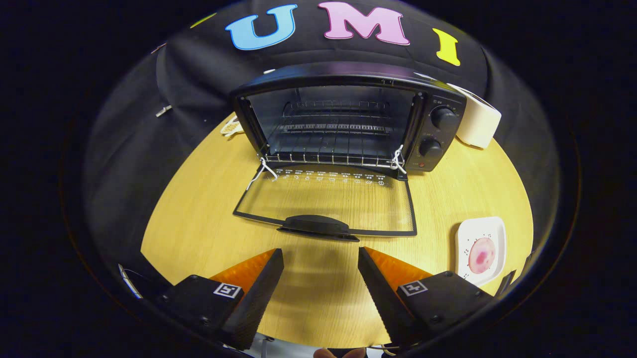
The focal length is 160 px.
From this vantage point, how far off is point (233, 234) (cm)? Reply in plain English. From the viewpoint of this photo, point (233, 234) is 24.5cm away.
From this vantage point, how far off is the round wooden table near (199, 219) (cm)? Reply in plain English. From the viewpoint of this photo, the round wooden table near (199, 219) is 27.2cm away.
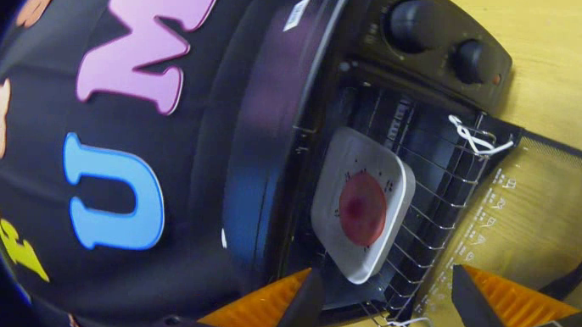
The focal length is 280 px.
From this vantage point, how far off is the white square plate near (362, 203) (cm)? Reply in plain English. From the viewpoint of this photo, the white square plate near (362, 203) is 25.9cm away.
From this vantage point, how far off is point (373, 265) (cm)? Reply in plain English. From the viewpoint of this photo, point (373, 265) is 22.3cm away.
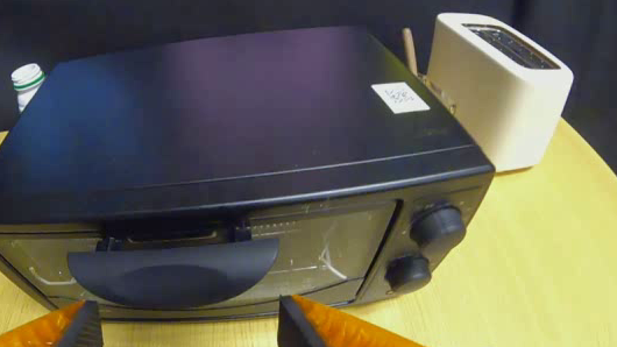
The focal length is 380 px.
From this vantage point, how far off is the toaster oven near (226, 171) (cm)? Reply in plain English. From the viewpoint of this photo, the toaster oven near (226, 171) is 19.1cm away.
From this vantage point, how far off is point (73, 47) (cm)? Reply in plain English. From the viewpoint of this photo, point (73, 47) is 57.9cm away.
